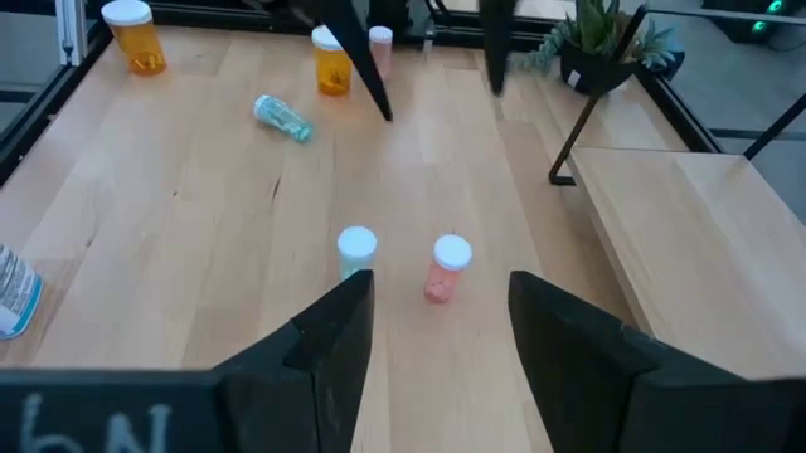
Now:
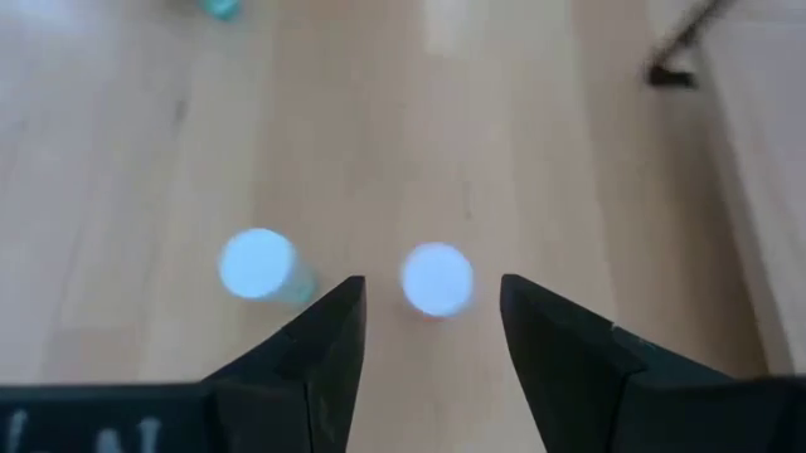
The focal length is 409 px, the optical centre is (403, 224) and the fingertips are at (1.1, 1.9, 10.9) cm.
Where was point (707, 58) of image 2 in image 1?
[576, 167]
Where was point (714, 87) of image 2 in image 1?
[583, 182]
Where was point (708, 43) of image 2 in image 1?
[574, 159]
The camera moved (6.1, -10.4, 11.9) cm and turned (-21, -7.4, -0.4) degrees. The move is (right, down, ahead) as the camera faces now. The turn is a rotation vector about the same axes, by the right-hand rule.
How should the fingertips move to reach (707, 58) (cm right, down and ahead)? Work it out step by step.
Same point in image 1: (576, 167)
Lens distortion: small
With the camera's turn undone = (576, 167) rotated by (21, 7.4, 0.4) degrees = (674, -12)
Disparity in y = -12 - 58 = -70 px
Pixels from centre = -12 - 224 = -236 px
Depth = (focal length · move down - pixels from centre · move ahead) / disparity = (409 · (-10.4) - (-236) · 11.9) / (-70) = (-4253.6 - (-2808.4)) / (-70) = -1445.2 / (-70) = 20.6 cm
Right of the camera ≈ 15.5 cm
Down from the camera ≈ -8.5 cm
From the fingertips = (right, down, depth) - fingertips = (15.5, -8.5, 20.6) - (1.1, 1.9, 10.9) = (14.4, -10.4, 9.7) cm
Between the fingers? no
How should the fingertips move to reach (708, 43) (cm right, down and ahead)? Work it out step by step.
Same point in image 1: (574, 159)
Lens distortion: small
With the camera's turn undone = (574, 159) rotated by (21, 7.4, 0.4) degrees = (673, -23)
Disparity in y = -23 - 43 = -66 px
Pixels from centre = -23 - 224 = -247 px
Depth = (focal length · move down - pixels from centre · move ahead) / disparity = (409 · (-10.4) - (-247) · 11.9) / (-66) = (-4253.6 - (-2939.3)) / (-66) = -1314.3 / (-66) = 19.9 cm
Right of the camera ≈ 15.1 cm
Down from the camera ≈ -8.9 cm
From the fingertips = (right, down, depth) - fingertips = (15.1, -8.9, 19.9) - (1.1, 1.9, 10.9) = (14.0, -10.8, 9.0) cm
Between the fingers? no
